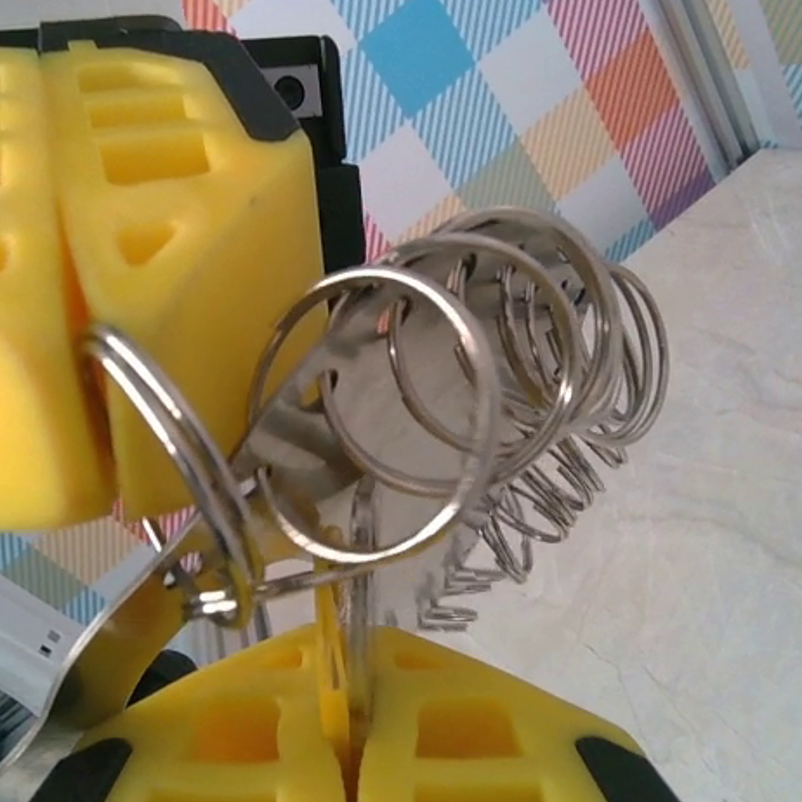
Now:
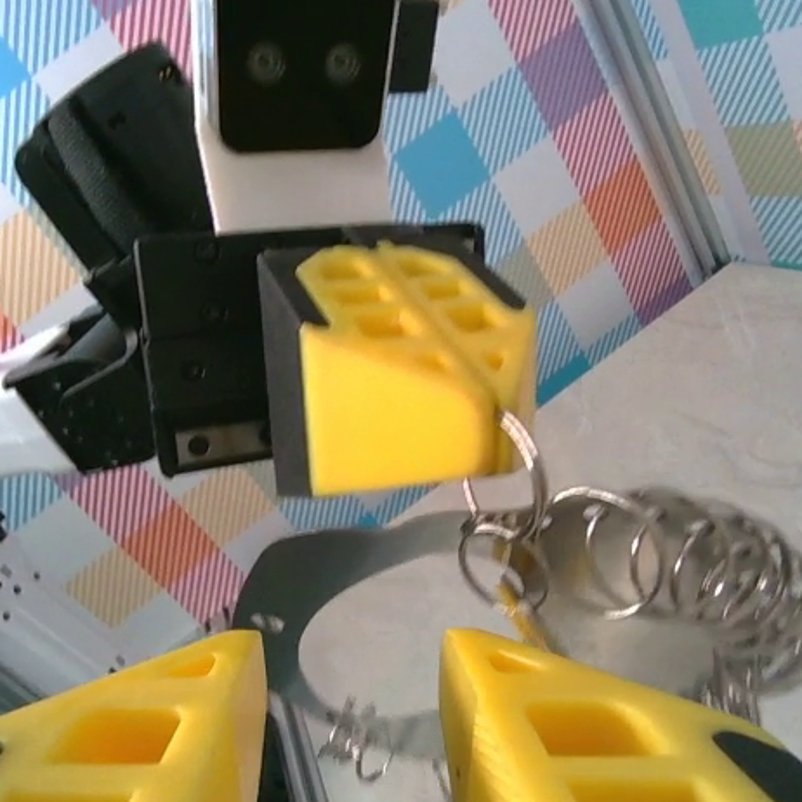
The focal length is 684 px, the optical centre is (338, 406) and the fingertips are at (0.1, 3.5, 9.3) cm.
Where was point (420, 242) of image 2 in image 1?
[152, 43]
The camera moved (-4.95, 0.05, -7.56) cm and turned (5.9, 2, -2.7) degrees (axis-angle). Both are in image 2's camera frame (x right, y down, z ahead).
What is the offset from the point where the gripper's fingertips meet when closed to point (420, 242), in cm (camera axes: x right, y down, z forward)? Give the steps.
Match in image 1: (152, 43)
Lens distortion: small
With the camera's turn undone = (152, 43) rotated by (-5.9, -2, 2.7) degrees = (151, 118)
Disparity in x = 151 - 420 = -269 px
Pixels from centre = 151 - 338 = -187 px
Depth = (focal length * move right - pixels from centre * move ahead) / disparity = (684 * (-4.95) - (-187) * (-7.56)) / (-269) = (-3385.8 - 1413.72) / (-269) = -4799.52 / (-269) = 17.8 cm
Right of the camera = (x - centre x) * depth / focal length = (420 - 338) * 17.8 / 684 = 2.1 cm
Down from the camera = (y - centre y) * depth / focal length = (242 - 406) * 17.8 / 684 = -4.3 cm
Offset = (right, down, depth) - fingertips = (2.1, -4.3, 17.8) - (0.1, 3.5, 9.3) = (2.0, -7.8, 8.5) cm
Would the fingertips close on that exact spot? no
